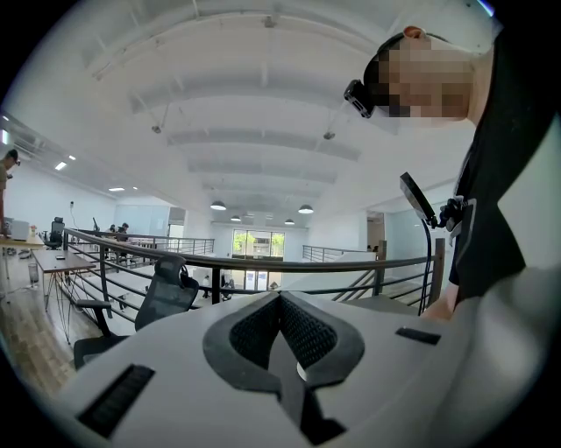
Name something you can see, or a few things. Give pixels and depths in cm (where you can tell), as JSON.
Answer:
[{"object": "office chair", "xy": [166, 292], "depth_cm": 61.5}, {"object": "dark railing", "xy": [263, 265]}]

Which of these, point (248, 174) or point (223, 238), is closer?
point (248, 174)

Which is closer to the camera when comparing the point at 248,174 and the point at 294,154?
the point at 294,154

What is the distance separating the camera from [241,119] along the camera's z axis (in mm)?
2508

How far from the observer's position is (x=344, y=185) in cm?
426.2

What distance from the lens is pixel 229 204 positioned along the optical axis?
705.0 centimetres

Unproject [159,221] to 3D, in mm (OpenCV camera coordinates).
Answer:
(-5187, -134, 4523)

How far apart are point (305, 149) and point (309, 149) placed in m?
0.122

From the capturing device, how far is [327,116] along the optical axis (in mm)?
2272

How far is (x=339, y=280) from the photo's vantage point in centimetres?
260.1

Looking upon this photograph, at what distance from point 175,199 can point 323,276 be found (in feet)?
16.592

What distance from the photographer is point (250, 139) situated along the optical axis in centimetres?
308.4

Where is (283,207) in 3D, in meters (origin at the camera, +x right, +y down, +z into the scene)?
(0.185, -0.968, 7.421)

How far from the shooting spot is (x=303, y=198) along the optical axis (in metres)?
6.283

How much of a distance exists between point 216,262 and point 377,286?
1.410 m

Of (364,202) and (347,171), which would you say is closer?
(364,202)

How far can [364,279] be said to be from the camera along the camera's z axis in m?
2.803

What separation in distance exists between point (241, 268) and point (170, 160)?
4.530 metres
